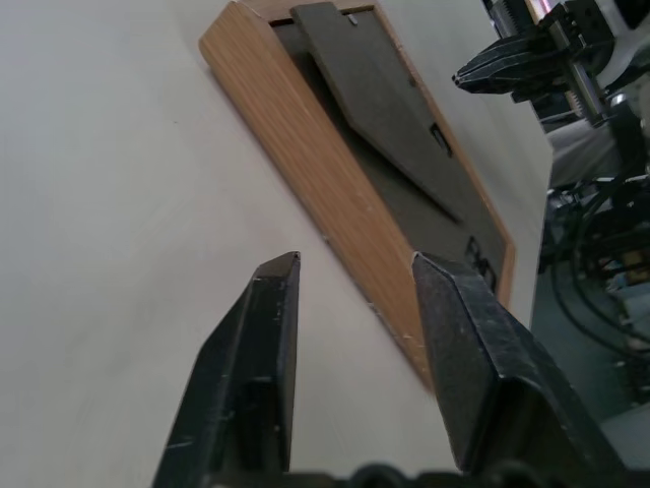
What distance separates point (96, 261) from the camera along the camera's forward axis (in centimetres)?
11.0

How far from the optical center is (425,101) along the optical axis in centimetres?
28.1

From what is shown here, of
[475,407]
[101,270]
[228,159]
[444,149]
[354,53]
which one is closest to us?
[475,407]

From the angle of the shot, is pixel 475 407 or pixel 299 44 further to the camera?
pixel 299 44

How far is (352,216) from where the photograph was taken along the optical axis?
0.548 ft

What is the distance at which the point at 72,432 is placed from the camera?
9.2 centimetres

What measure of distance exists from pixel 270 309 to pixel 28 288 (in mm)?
68

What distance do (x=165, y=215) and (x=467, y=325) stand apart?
10.0 cm

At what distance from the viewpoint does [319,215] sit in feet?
0.56

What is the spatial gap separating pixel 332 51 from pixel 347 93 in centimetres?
2.3

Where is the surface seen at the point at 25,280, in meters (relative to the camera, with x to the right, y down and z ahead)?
(-0.074, 0.008, 0.097)

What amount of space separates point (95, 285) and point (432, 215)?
164mm

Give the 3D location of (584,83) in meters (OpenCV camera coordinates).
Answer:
(0.163, -0.102, 0.248)

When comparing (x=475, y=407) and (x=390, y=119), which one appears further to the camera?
(x=390, y=119)

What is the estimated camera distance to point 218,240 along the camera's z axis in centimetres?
14.0

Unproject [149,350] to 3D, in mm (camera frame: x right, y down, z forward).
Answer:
(-49, 29, 110)

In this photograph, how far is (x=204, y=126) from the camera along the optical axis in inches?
6.11

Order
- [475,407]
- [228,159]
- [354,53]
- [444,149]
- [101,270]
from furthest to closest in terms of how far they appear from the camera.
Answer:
1. [444,149]
2. [354,53]
3. [228,159]
4. [101,270]
5. [475,407]

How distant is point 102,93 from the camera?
0.13m

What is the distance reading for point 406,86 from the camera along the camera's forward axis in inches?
10.35

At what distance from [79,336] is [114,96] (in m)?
0.08

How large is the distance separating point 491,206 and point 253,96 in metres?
0.21

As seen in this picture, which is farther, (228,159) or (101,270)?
(228,159)
